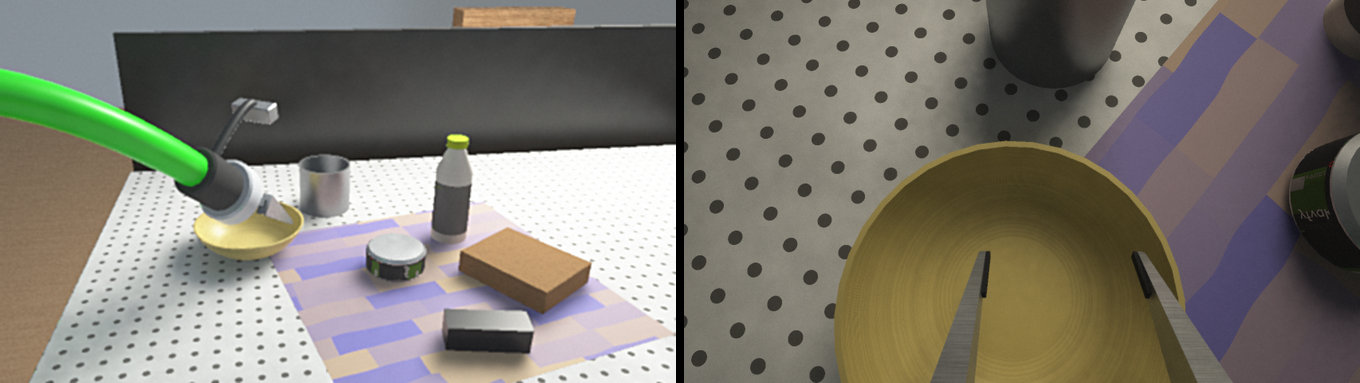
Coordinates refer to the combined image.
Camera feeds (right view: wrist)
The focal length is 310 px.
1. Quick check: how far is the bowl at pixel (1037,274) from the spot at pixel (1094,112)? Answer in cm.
11.4 cm
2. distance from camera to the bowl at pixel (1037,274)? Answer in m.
0.185 m
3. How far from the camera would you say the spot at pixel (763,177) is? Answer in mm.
199 mm
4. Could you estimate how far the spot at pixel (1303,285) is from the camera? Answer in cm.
18.9 cm
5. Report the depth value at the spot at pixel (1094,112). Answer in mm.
209 mm
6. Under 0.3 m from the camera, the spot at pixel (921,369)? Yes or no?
Yes
